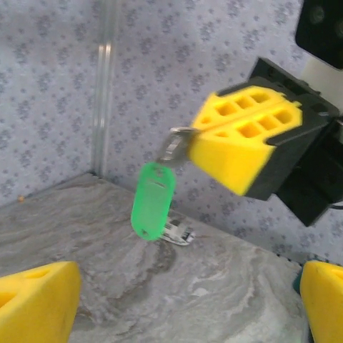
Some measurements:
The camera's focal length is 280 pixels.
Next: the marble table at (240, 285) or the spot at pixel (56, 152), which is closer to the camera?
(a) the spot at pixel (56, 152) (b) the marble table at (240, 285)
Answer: b
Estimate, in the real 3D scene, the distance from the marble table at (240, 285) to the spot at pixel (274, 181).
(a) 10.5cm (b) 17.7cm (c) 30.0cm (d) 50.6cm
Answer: d
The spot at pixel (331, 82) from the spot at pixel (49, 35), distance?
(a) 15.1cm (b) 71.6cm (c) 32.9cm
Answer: b
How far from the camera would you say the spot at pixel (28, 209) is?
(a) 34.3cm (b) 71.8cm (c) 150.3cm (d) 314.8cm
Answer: b
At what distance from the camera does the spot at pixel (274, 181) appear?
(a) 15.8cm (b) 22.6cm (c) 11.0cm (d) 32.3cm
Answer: a
